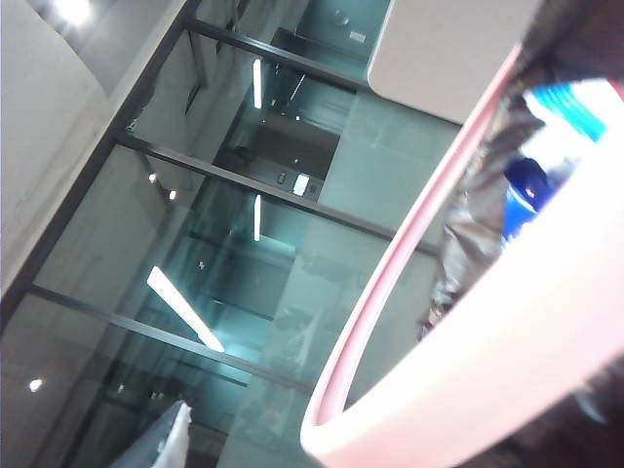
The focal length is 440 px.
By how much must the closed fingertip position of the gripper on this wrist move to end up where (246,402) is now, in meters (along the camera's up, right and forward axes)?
(-0.932, -0.400, 2.446)

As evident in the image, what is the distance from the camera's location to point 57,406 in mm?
2986

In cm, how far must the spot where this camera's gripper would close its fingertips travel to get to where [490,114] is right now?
22.3

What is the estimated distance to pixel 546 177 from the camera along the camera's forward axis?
177 millimetres

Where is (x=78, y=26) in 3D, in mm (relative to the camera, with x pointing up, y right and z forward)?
(1168, -1357, 2523)

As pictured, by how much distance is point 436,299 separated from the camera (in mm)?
227

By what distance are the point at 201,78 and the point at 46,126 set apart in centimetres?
158.4

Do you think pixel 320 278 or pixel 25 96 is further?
pixel 320 278

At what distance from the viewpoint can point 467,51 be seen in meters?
0.533

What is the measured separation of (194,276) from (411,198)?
1684mm

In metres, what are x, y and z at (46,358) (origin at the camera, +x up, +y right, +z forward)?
(-0.782, -1.689, 2.771)

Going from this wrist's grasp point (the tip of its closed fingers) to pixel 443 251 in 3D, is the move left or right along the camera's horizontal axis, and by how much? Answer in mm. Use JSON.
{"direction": "right", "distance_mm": 77}

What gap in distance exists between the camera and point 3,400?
2506mm

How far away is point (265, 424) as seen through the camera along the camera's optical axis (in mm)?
2502

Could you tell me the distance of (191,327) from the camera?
3186mm

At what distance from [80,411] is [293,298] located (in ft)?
5.909

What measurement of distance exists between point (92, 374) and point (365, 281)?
6.932 feet

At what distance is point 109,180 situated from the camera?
9.550 feet

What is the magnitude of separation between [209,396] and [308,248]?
1.098m

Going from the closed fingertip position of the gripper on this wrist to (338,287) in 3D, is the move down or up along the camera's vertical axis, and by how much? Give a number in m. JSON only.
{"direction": "down", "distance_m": 0.307}

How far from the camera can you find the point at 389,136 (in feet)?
10.522

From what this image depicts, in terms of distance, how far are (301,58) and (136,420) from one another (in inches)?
114.13

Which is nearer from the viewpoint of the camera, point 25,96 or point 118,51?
point 25,96

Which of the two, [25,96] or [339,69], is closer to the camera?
[25,96]

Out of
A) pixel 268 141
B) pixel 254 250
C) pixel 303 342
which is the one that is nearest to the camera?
pixel 303 342

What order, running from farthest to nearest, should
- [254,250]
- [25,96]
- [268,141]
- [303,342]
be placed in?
[268,141], [254,250], [303,342], [25,96]

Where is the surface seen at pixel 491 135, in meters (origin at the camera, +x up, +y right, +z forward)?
(0.056, 0.100, 0.255)
